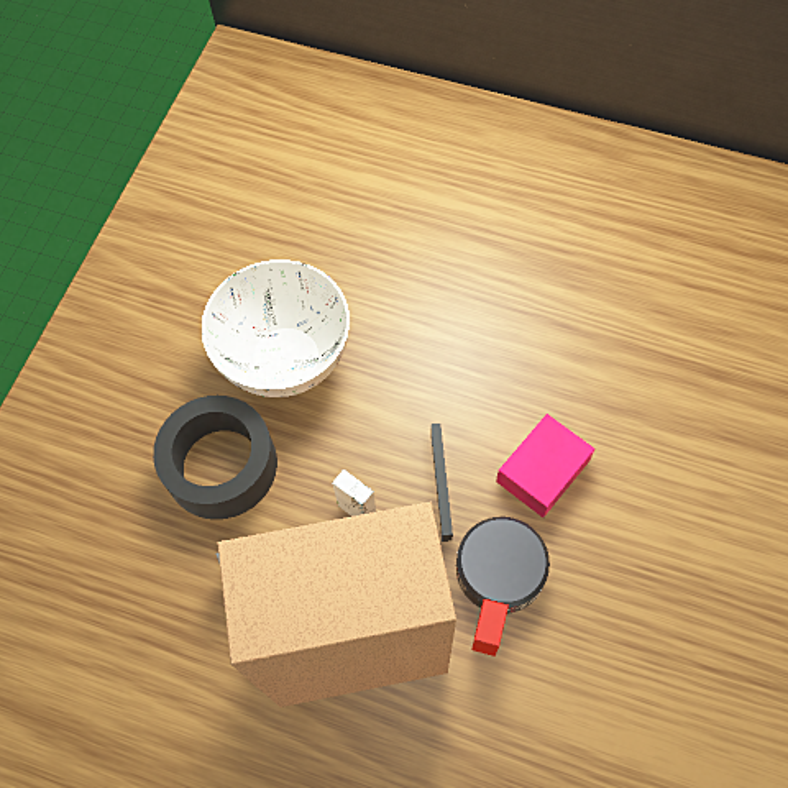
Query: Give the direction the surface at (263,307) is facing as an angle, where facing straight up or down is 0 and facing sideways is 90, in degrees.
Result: 56°
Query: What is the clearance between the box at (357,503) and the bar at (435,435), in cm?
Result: 6.0 cm
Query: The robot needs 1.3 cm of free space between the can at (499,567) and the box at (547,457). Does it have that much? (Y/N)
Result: Y
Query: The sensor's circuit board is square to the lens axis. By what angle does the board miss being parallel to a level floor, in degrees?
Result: 25°
